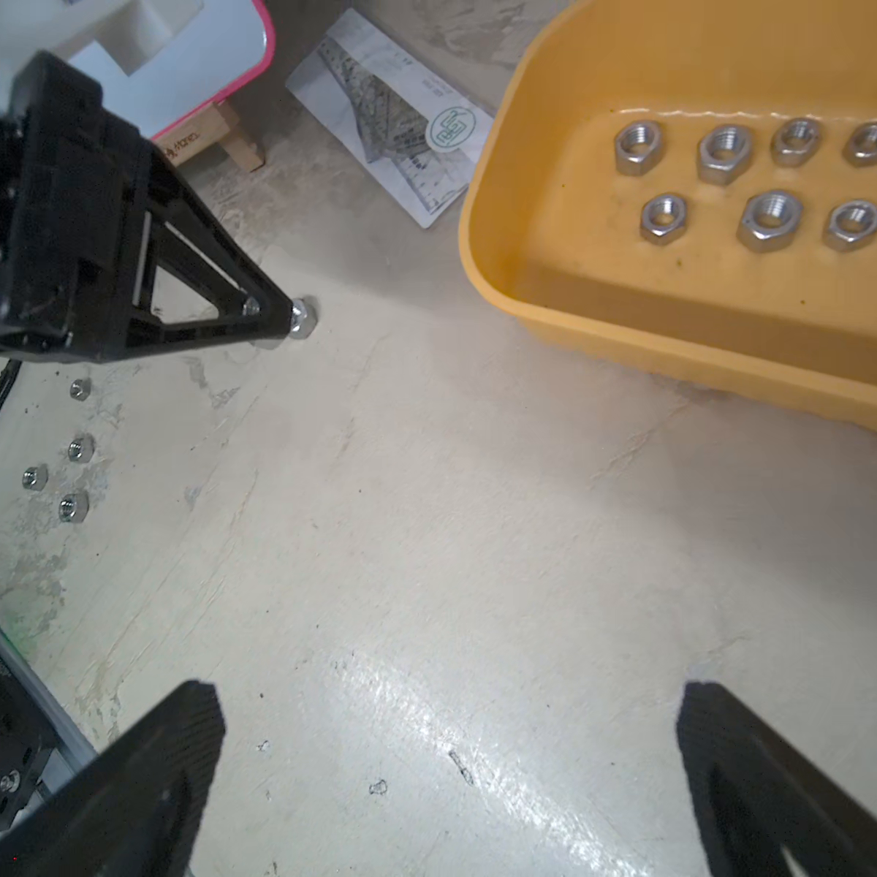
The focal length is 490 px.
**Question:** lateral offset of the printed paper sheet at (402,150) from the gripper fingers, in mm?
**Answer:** Looks like 36 millimetres left.

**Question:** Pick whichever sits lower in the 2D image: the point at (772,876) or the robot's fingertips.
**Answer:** The point at (772,876) is lower in the 2D image.

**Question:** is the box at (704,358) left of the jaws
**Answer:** No.

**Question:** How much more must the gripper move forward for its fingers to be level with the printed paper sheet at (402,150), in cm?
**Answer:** Approximately 34 centimetres.

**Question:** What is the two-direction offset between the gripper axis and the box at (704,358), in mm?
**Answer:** It's 95 millimetres right and 29 millimetres up.

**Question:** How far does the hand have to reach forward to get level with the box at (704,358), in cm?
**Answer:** Estimated 12 centimetres.

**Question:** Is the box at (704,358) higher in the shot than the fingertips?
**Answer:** Yes.

